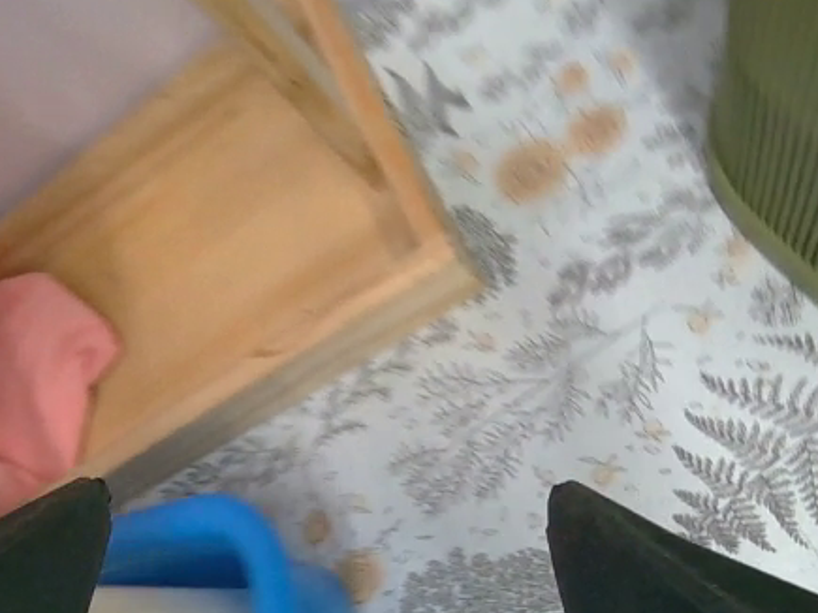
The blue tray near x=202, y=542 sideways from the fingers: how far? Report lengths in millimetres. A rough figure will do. left by 59 mm
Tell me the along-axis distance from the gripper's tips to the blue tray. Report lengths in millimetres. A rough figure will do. ~81 mm
